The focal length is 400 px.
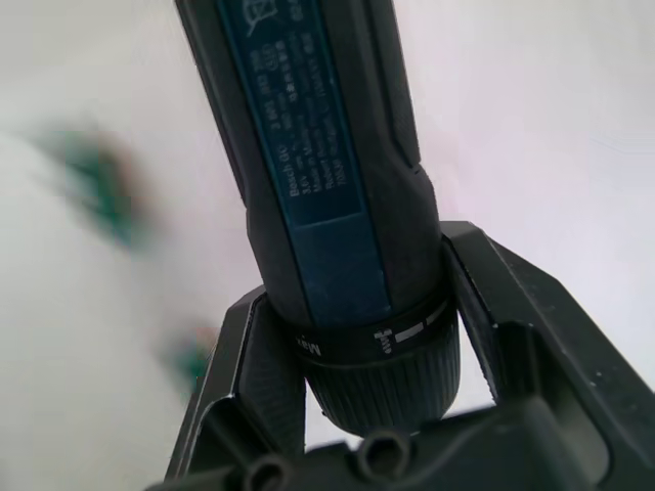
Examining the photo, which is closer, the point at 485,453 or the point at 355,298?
the point at 485,453

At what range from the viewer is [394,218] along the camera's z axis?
0.066m

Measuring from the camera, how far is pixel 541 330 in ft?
0.188

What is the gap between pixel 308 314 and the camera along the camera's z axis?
0.072 m

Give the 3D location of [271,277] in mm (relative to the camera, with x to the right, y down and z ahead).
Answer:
(-10, 6, 72)

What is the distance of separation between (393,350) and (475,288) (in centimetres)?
2.0

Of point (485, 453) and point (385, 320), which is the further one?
point (385, 320)

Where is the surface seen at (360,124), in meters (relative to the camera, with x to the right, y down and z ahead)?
(0.005, -0.018, 0.060)

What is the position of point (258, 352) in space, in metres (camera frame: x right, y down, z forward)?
(-0.012, 0.020, 0.071)

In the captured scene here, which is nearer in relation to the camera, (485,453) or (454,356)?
(485,453)

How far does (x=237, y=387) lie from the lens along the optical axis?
2.46 inches

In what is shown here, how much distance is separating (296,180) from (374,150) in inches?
0.51

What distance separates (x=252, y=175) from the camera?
6.4cm

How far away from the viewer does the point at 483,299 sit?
6.2 cm

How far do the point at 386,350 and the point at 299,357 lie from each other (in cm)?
1.8

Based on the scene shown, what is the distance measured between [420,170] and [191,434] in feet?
0.183

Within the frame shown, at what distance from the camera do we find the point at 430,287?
7.3 cm

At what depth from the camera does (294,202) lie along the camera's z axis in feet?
0.209

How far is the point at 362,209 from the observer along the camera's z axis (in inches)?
2.51

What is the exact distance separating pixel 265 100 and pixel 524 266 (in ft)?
0.164
